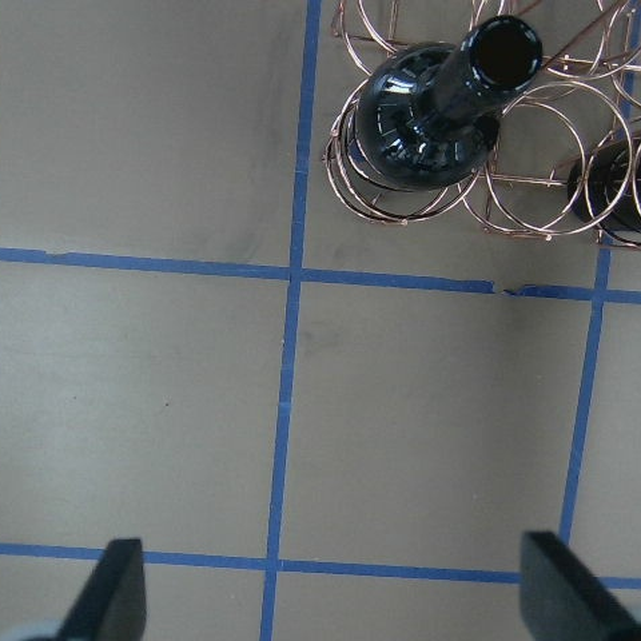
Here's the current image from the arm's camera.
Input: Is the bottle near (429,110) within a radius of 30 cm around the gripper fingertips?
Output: yes
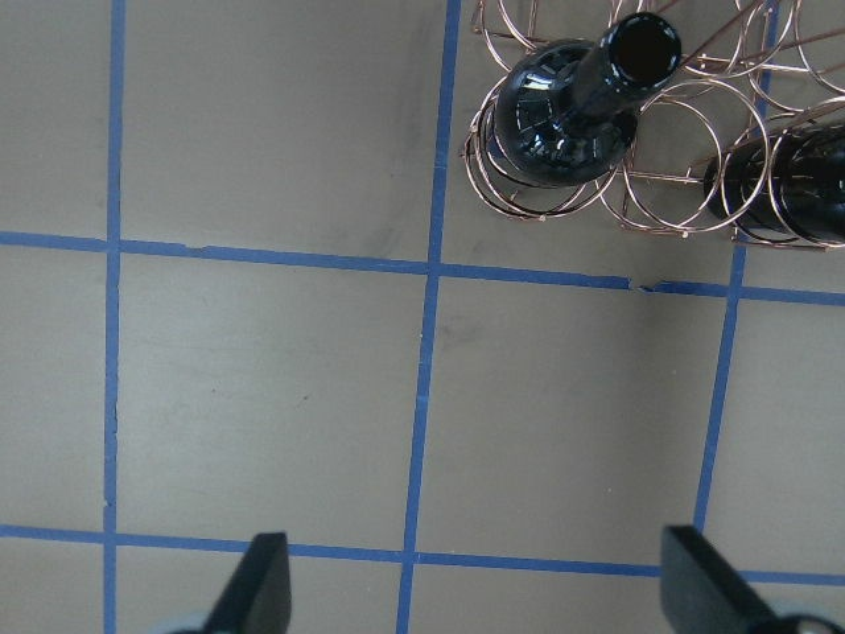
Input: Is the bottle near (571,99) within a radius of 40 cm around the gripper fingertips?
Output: yes
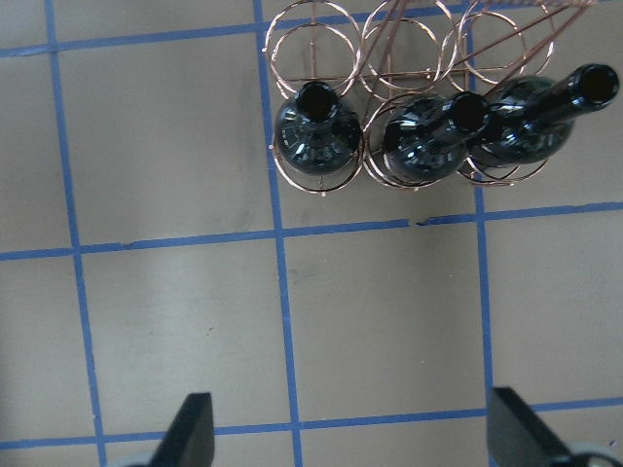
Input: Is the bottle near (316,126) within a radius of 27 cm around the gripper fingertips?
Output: yes
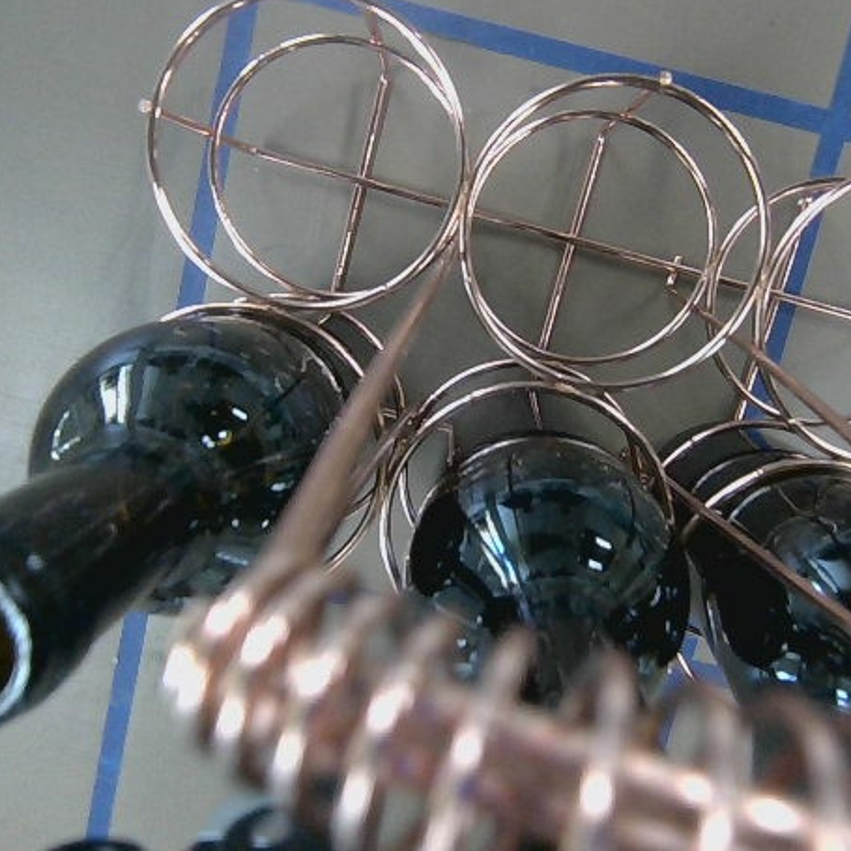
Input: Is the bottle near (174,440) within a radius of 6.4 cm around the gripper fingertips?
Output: no
